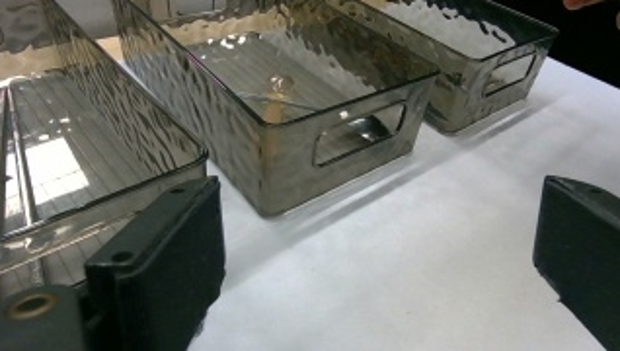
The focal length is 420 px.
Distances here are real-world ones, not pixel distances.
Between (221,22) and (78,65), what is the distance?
0.171 m

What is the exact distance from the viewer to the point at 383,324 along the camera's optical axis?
0.763ft

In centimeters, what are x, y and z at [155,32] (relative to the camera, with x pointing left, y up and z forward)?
(11.4, 10.6, 32.2)

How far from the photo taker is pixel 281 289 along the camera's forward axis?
24.5cm

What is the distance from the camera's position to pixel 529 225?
0.984 ft

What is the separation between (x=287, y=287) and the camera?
9.69 inches

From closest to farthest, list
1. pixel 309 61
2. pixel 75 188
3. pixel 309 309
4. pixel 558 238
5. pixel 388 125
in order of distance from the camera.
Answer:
pixel 558 238 < pixel 309 309 < pixel 75 188 < pixel 388 125 < pixel 309 61

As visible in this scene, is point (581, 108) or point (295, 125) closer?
point (295, 125)

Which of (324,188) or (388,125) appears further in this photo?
(388,125)

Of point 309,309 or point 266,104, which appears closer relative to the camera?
point 309,309

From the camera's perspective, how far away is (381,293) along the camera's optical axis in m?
0.247

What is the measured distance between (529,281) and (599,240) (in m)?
0.216

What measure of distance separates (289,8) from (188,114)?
176 mm

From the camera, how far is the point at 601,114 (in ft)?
1.444

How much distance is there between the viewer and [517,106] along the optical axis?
435 mm

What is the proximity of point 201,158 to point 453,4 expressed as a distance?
40.6 centimetres

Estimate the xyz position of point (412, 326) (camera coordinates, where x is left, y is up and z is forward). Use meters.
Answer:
(-0.057, -0.084, 0.233)

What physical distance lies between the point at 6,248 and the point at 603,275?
192 mm

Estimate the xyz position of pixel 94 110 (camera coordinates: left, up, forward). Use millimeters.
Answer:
(171, 52, 352)

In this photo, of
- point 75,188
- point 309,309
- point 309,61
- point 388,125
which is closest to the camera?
point 309,309

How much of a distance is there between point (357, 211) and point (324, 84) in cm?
17.1

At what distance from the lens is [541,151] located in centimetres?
37.4

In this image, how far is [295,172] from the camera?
0.268 metres
